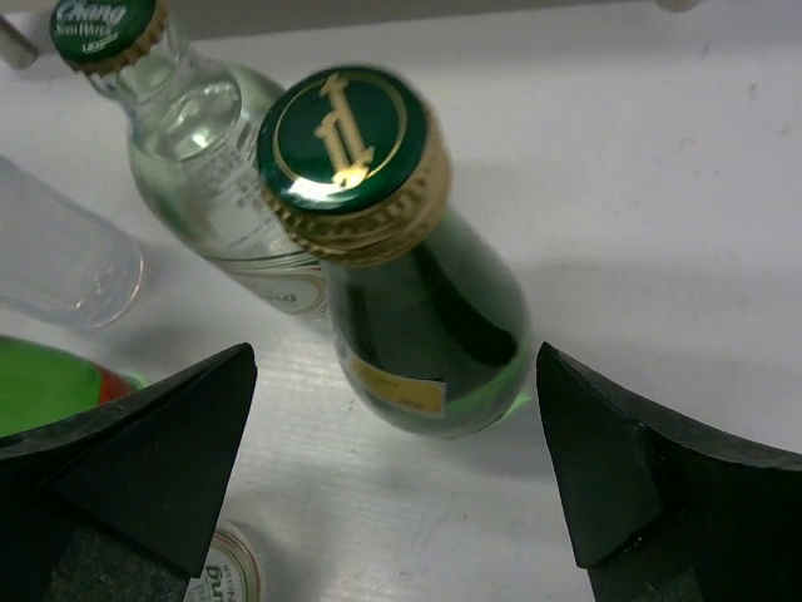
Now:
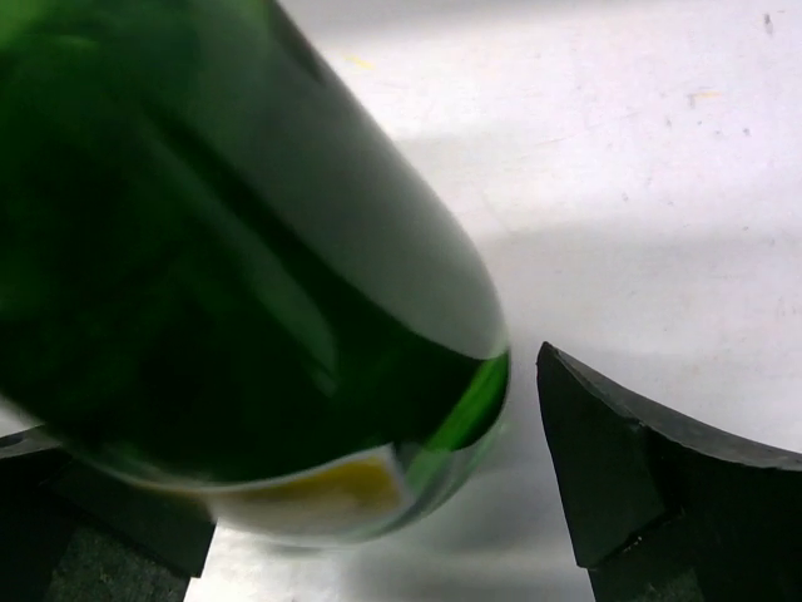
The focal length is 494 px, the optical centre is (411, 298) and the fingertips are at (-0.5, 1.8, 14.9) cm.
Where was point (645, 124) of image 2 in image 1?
[643, 162]
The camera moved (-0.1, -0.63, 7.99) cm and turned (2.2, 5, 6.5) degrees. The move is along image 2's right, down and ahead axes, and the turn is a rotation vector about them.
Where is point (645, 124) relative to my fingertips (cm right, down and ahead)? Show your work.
Match in image 1: (643, 162)
Lens distortion: small
Without the rotation = (643, 162) rotated by (-2.2, -5, -6.5) degrees = (576, 165)
Parallax in x = 576 − 645 = -69 px
Pixels from centre = 576 − 411 = 165 px
Depth = (focal length × move right − pixels from centre × move ahead) ÷ parallax = (494 × (-0.1) − 165 × 7.99) ÷ (-69) = (-49.4 − 1318.35) ÷ (-69) = -1367.75 ÷ (-69) = 19.8 cm
Right of the camera ≈ 9.6 cm
Down from the camera ≈ -7.1 cm
Offset = (right, down, depth) − fingertips = (9.6, -7.1, 19.8) − (-0.5, 1.8, 14.9) = (10.1, -8.9, 4.9) cm
Would the fingertips close on that exact spot? no
